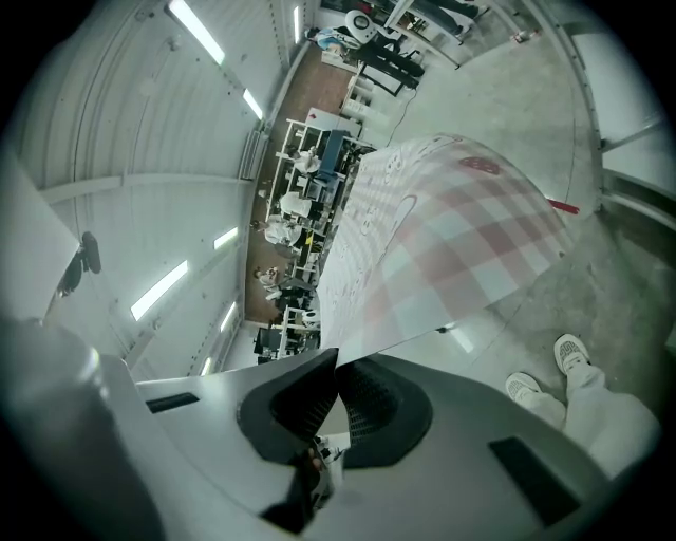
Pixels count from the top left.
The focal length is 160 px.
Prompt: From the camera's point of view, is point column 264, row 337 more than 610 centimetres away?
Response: no

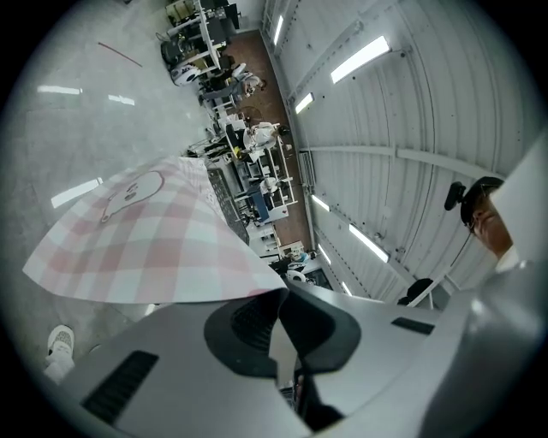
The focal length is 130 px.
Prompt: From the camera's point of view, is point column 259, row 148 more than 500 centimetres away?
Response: no

